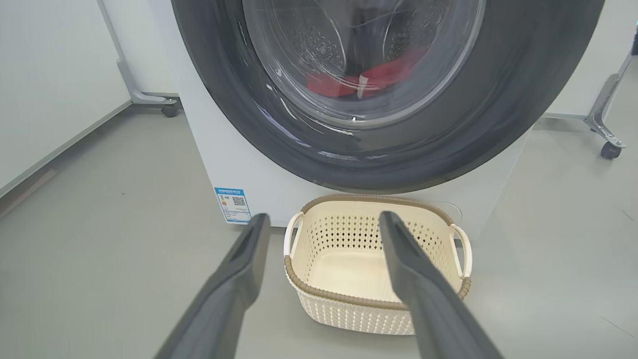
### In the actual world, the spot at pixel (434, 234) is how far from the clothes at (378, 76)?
About 27.9 cm

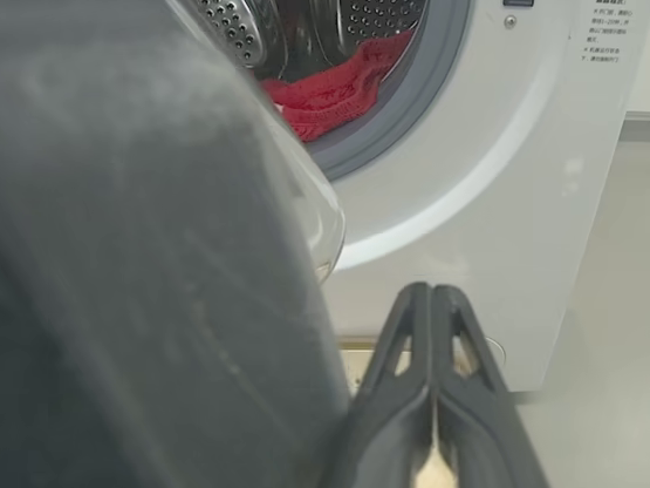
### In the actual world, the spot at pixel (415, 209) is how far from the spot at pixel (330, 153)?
About 7.8 cm

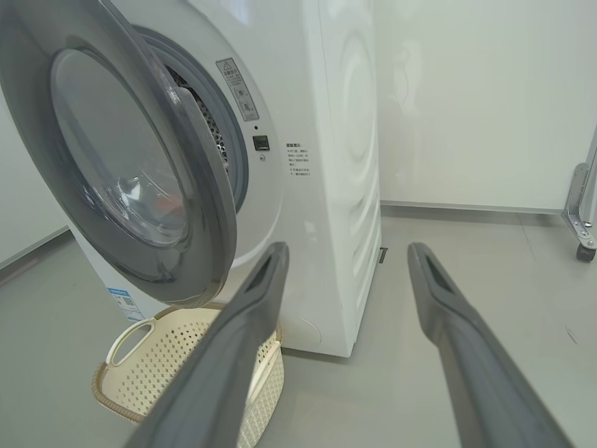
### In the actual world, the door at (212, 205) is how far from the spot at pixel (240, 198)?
About 16.0 cm

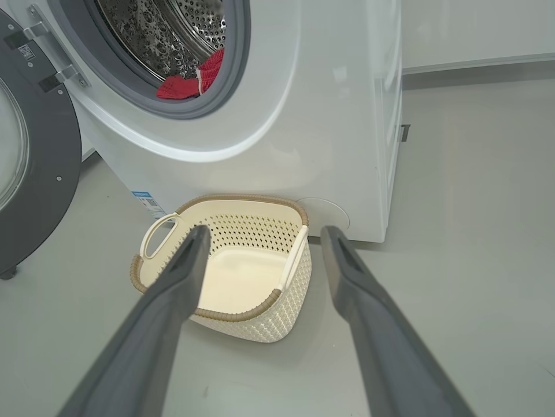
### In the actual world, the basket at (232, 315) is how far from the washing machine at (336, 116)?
About 29.4 cm

